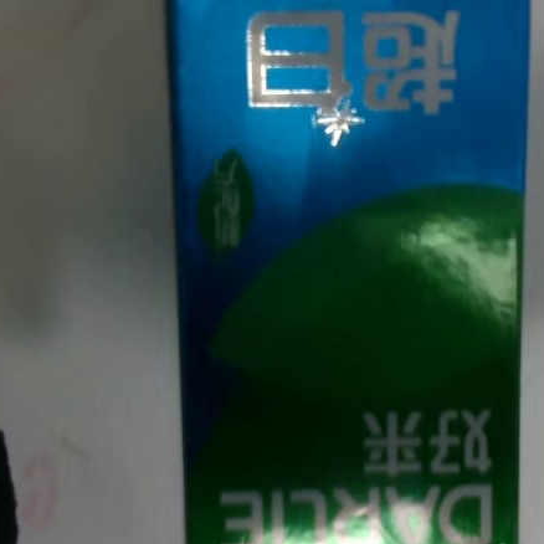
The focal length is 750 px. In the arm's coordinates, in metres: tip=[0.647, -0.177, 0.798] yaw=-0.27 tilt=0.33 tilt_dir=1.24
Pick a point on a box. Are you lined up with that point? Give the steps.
Box: pixel (350, 311)
Going straight down, the gripper lands at: (320, 486)
Gap right in the image ≈ 0.005 m
Gap up in the image ≈ 0.028 m
Image right, in the arm's axes = (cos(yaw), sin(yaw)) = (cos(-0.27), sin(-0.27)) = (0.964, -0.267)
Image up, in the arm's axes = (-sin(yaw), cos(yaw)) = (0.267, 0.964)
Move = gap right * image right + gap up * image up = 0.005 * (0.964, -0.267) + 0.028 * (0.267, 0.964) = (0.012, 0.026) m
New position = tip + move = (0.647, -0.177) + (0.012, 0.026) = (0.659, -0.151) m
Length of the move = sqrt(0.012^2 + 0.026^2) = 0.029 m
Lined up (within 0.02 m)? 0.029 >= 0.02, so no
